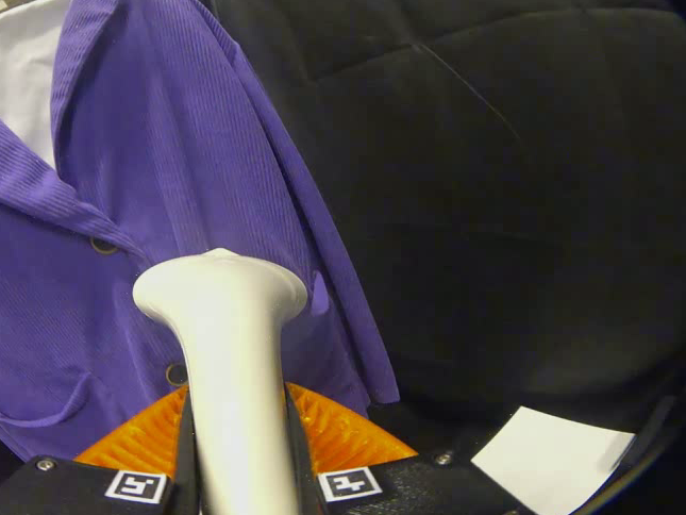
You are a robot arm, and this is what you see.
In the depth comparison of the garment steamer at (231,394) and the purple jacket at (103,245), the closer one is the garment steamer.
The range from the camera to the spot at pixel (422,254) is 712 millimetres.
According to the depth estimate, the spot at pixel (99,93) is 173 millimetres from the camera.
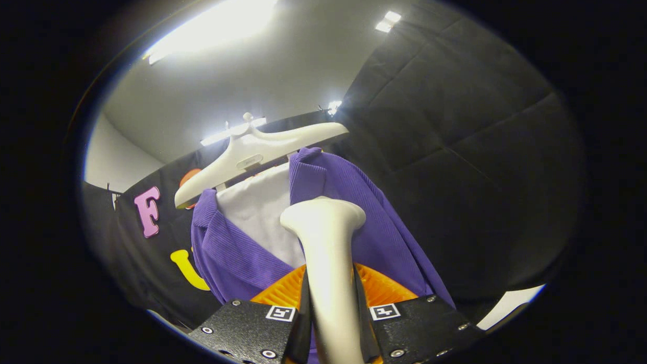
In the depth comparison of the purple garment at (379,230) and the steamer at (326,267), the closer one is the steamer.
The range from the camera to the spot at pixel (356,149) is 1066 millimetres.
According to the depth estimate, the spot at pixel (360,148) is 1023 millimetres from the camera.
